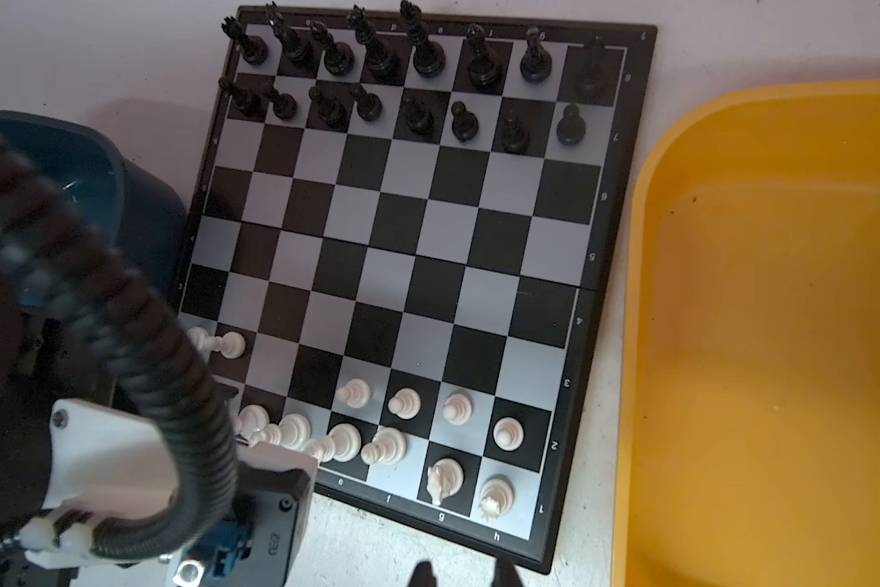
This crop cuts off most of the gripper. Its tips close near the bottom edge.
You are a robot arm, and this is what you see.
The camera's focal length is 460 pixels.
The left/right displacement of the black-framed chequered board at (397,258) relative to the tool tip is 33 mm left.
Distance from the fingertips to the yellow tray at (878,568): 242 mm.
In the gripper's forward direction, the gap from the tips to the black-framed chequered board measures 203 mm.
